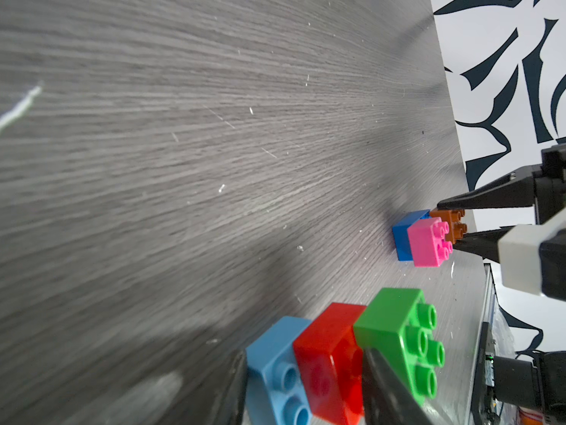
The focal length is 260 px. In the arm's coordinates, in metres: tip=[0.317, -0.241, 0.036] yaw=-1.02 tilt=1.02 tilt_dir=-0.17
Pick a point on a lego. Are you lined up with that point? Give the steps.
Lego: pixel (328, 354)
Where the gripper would land, going straight down: (295, 367)
Gap right in the image ≈ -0.003 m
Gap up in the image ≈ 0.008 m
Image right, in the arm's axes = (cos(yaw), sin(yaw)) = (cos(-1.02), sin(-1.02)) = (0.523, -0.852)
Image up, in the arm's axes = (-sin(yaw), cos(yaw)) = (0.852, 0.523)
Move = gap right × image right + gap up × image up = -0.003 × (0.523, -0.852) + 0.008 × (0.852, 0.523) = (0.005, 0.007) m
Target = tip + move = (0.317, -0.241) + (0.005, 0.007) = (0.322, -0.234) m
Length of the move = √(0.005² + 0.007²) = 0.009 m
Lined up (within 0.02 m)? 0.009 < 0.02, so yes
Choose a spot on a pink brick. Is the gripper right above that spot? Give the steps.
Pink brick: pixel (430, 247)
Where the gripper would land, going straight down: (295, 367)
Gap right in the image ≈ 0.138 m
Gap up in the image ≈ 0.055 m
Image right, in the arm's axes = (cos(yaw), sin(yaw)) = (cos(-1.02), sin(-1.02)) = (0.523, -0.852)
Image up, in the arm's axes = (-sin(yaw), cos(yaw)) = (0.852, 0.523)
Move = gap right × image right + gap up × image up = 0.138 × (0.523, -0.852) + 0.055 × (0.852, 0.523) = (0.119, -0.089) m
Target = tip + move = (0.317, -0.241) + (0.119, -0.089) = (0.436, -0.330) m
Length of the move = √(0.119² + (-0.089)²) = 0.149 m
Lined up (within 0.02 m)? 0.149 ≥ 0.02, so no
